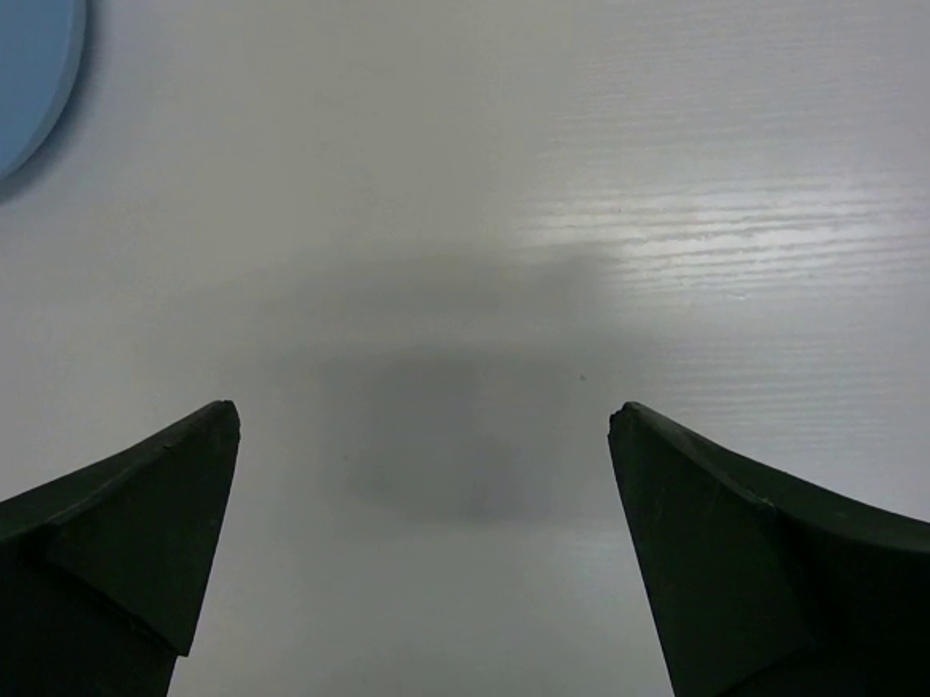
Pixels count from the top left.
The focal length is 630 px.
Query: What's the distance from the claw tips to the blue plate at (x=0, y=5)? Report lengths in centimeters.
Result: 33.8cm.
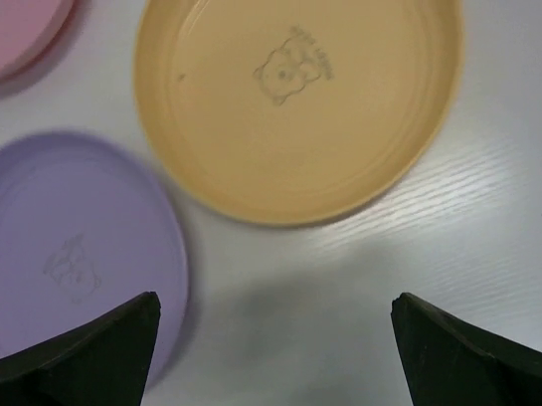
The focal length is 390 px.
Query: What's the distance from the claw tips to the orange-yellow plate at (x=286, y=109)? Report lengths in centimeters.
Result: 14.9cm.
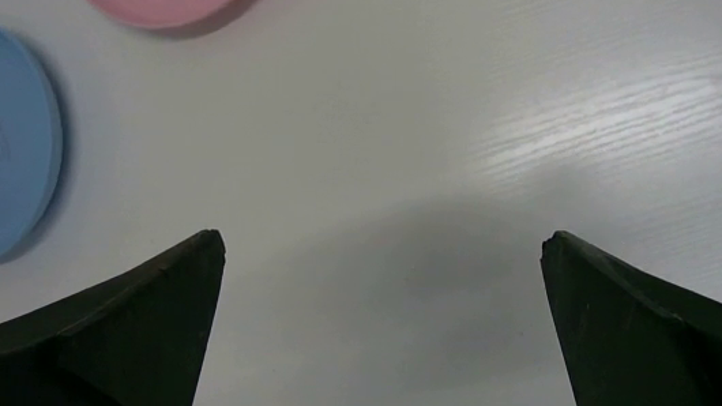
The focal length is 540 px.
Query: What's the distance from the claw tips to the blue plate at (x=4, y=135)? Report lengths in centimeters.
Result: 43.2cm.
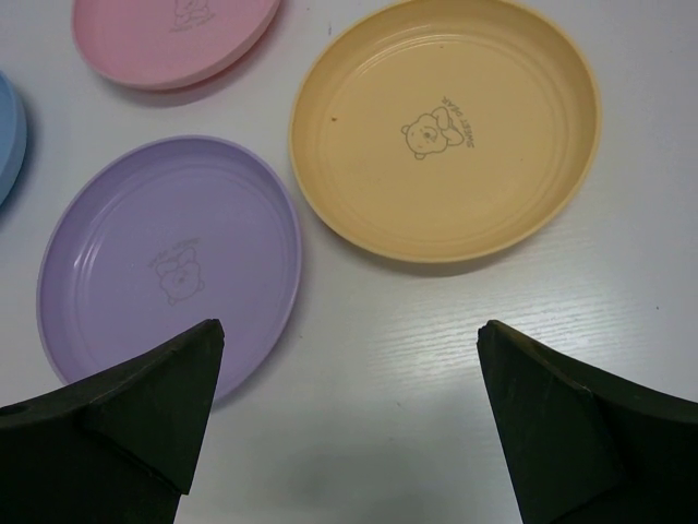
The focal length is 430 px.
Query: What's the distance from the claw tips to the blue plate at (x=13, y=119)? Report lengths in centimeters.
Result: 38.8cm.
